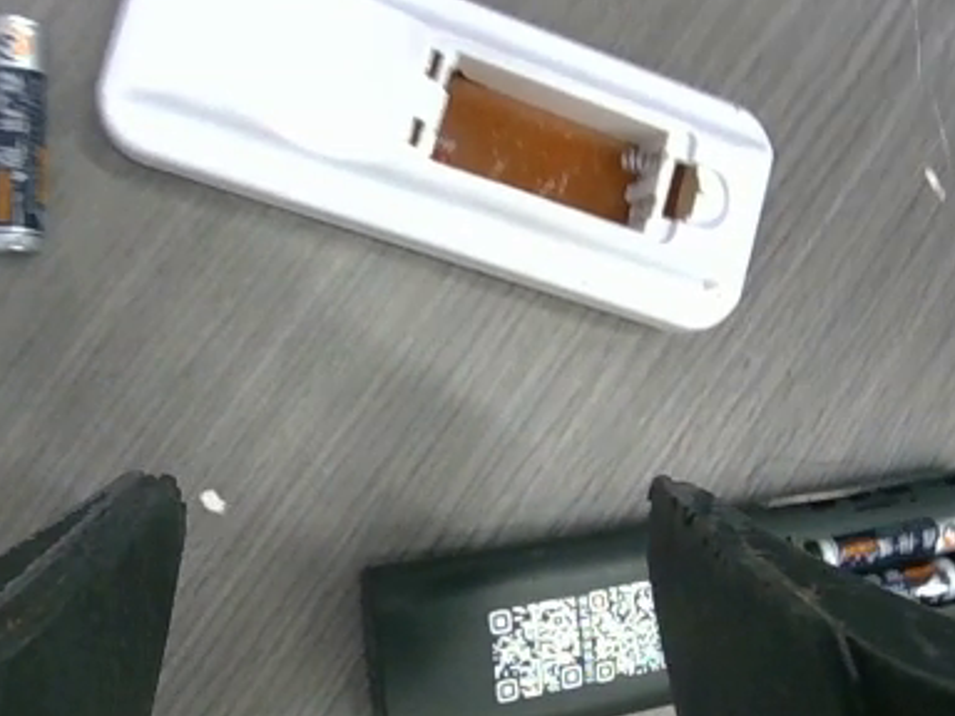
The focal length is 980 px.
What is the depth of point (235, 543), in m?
0.191
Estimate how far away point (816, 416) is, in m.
0.228
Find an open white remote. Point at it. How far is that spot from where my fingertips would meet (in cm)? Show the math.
Where the fingertips would meet: pixel (413, 503), depth: about 14.9 cm
Open white remote: pixel (336, 130), depth: about 17.7 cm
Forward = object depth - fingertip depth = 17.7 - 14.9 = 2.8 cm
Right of the fingertips: about -1.4 cm
Down from the fingertips: about -6.4 cm
Total distance = sqrt(forward^2 + right^2 + down^2) = sqrt(2.8^2 + (-1.4)^2 + (-6.4)^2) = 7.1 cm
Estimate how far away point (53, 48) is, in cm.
18.1
